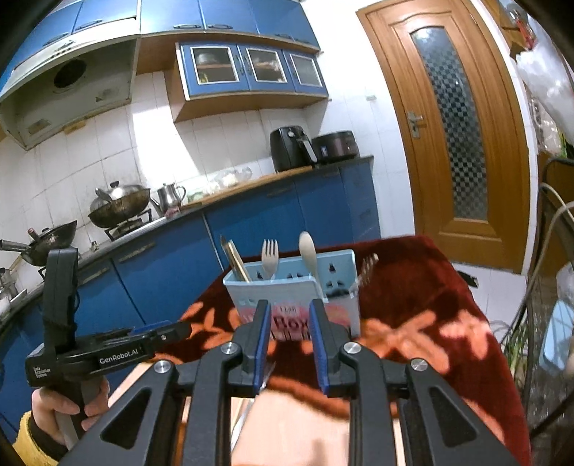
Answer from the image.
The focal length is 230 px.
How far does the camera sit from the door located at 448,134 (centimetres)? 101.3
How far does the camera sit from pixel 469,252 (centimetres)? 113.6
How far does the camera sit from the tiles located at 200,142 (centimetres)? 123.7
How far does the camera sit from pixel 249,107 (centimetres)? 135.9
